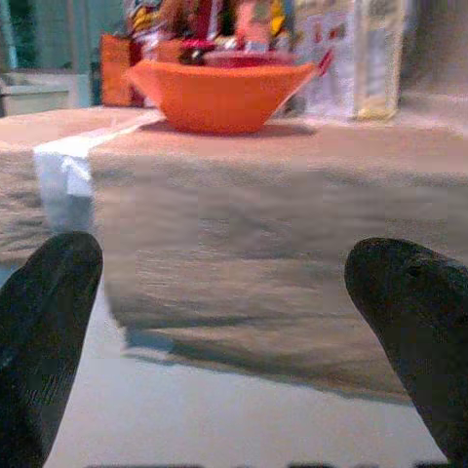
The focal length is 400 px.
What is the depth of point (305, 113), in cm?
61.0
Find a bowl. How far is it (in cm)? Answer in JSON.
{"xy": [229, 58], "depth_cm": 50.4}
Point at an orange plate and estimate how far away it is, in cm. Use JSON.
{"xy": [205, 99], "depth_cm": 33.5}
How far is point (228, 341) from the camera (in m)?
0.318
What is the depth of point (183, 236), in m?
0.286
